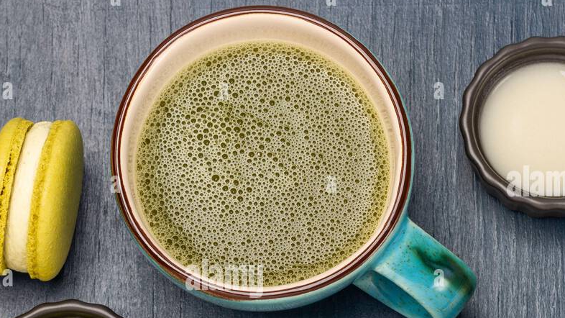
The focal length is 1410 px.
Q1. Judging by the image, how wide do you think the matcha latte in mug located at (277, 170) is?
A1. 9.3 centimeters

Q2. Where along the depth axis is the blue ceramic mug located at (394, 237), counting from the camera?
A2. 43.6 centimeters

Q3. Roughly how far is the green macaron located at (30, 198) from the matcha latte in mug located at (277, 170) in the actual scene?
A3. 8.1 centimeters

